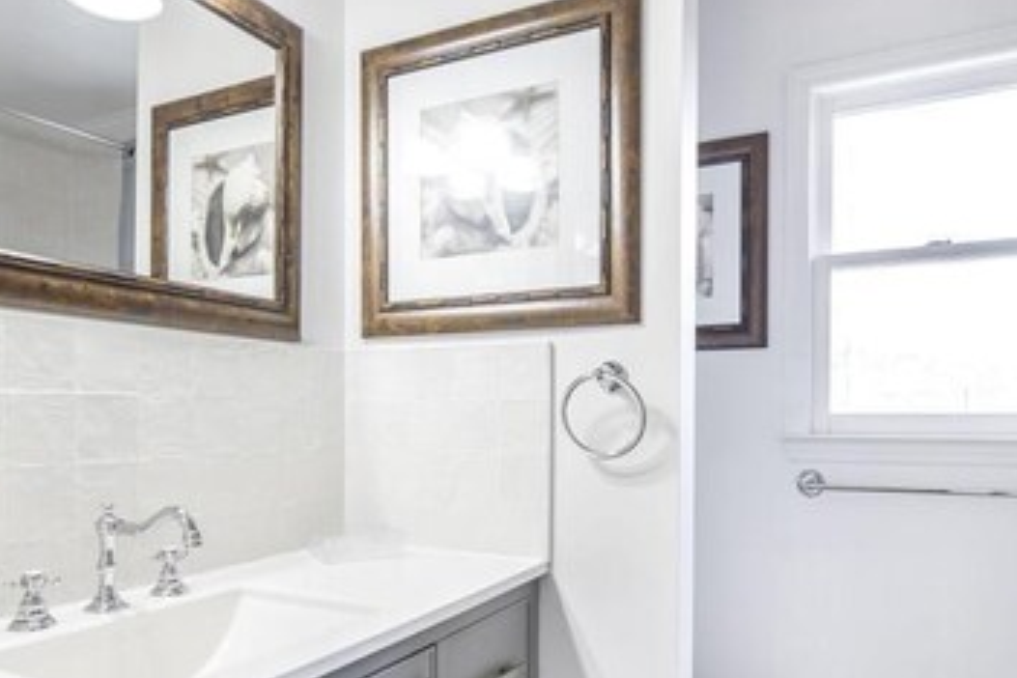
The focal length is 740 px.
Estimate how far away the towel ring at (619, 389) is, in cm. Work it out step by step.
Endpoints: (578, 374), (629, 456)
Physical span ~ 18.2 cm
Span in pixels = sqrt((629 - 578)**2 + (456 - 374)**2) = 97 px
Distance from the camera = focal length * physical span / span in pixels = 740 * 18.2 / 97 = 138.8 cm
